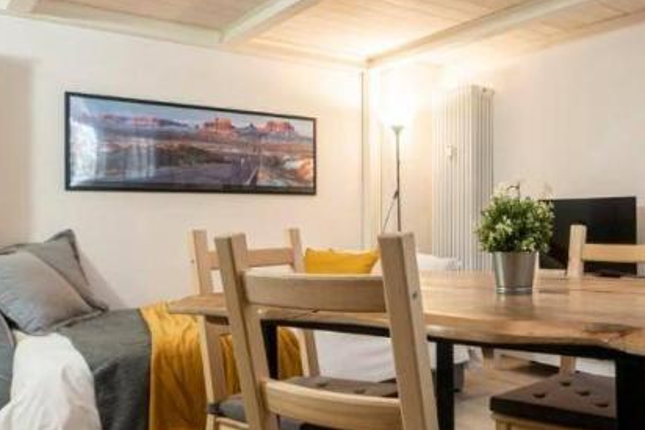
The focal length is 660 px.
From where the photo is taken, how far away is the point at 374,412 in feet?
3.49

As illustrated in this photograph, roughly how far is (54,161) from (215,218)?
3.33ft

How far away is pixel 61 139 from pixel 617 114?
3354 mm

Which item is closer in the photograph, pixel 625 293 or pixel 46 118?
pixel 625 293

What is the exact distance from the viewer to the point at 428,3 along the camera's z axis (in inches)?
146

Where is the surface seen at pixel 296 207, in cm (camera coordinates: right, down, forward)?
(-13, -7, 504)

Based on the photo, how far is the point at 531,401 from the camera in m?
1.77

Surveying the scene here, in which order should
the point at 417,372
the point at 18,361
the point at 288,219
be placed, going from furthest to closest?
the point at 288,219, the point at 18,361, the point at 417,372

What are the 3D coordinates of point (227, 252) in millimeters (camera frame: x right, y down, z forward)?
(-148, 61, 1209)

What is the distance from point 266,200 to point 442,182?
1.29 m

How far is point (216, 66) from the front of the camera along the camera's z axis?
4.72 meters

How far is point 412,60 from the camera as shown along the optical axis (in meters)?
5.00

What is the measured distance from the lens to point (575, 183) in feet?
13.4

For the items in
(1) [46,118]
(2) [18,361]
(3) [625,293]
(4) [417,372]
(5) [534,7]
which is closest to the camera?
(4) [417,372]

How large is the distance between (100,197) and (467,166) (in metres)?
2.40

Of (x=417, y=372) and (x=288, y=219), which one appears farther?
(x=288, y=219)

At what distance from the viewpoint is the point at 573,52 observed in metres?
4.10

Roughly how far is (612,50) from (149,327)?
3.04 meters

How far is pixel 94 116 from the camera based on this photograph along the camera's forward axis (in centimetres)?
435

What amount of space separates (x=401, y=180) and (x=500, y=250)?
12.2ft

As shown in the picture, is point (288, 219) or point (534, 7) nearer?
point (534, 7)

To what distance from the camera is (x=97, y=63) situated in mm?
4380

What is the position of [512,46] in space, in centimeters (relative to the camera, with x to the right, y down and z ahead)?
(135, -119, 441)
